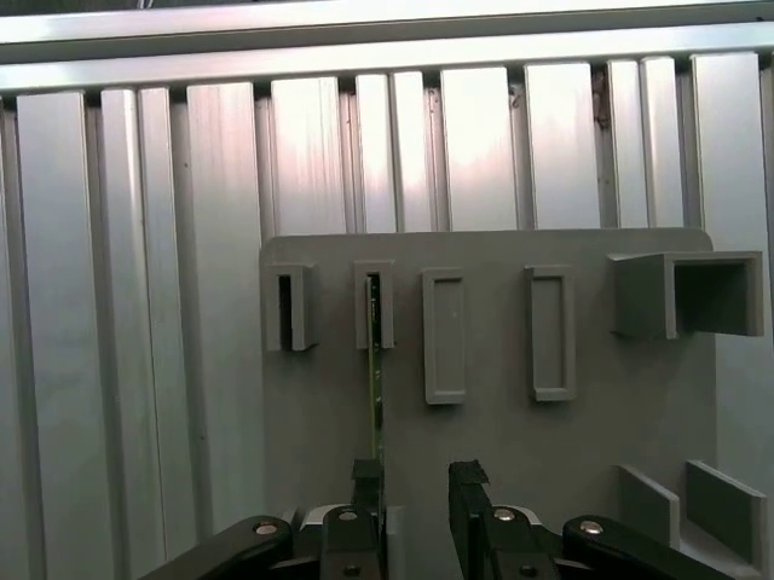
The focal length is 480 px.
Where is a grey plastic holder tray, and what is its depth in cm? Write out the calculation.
Pixel: (547, 359)
Opposite edges: (266, 408), (715, 403)
Size in pixels = √((715 - 266)² + (408 - 403)²) = 449 px
Physical size ≈ 20.5 cm
Depth = focal length × physical size / size in pixels = 480 × 20.5 / 449 = 21.9 cm
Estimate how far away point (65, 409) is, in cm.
22.0
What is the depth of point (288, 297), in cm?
19.9
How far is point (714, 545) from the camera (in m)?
0.194
